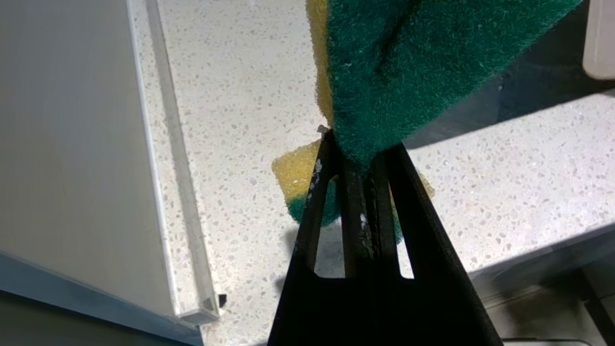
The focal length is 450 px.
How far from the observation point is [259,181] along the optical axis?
0.345 metres

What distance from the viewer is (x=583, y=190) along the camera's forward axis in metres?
0.325

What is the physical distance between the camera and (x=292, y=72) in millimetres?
388

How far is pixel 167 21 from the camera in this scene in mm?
427

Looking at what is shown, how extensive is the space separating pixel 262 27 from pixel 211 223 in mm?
193

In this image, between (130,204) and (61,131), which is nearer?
(61,131)

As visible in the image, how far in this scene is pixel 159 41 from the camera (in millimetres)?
388

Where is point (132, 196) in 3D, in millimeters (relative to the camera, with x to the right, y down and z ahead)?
(-104, 14, 269)

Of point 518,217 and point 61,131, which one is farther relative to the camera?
point 518,217

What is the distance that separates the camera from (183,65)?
15.81 inches

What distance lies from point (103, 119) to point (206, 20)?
19.9cm

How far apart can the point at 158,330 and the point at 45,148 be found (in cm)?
13.4

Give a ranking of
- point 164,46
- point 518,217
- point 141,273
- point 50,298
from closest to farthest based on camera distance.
point 50,298 < point 141,273 < point 518,217 < point 164,46

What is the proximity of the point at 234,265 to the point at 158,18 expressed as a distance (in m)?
0.248

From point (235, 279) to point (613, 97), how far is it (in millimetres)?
334

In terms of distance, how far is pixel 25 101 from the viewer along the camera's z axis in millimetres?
194

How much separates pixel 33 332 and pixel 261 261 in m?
0.155

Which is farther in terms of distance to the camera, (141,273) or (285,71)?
(285,71)

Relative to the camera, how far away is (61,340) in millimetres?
204

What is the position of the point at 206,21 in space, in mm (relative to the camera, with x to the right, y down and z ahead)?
(-96, -144, 423)

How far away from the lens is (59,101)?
0.728 feet

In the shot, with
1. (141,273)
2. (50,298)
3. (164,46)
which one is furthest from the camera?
(164,46)

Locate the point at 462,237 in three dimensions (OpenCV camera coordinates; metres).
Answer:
(0.110, 0.045, 0.316)
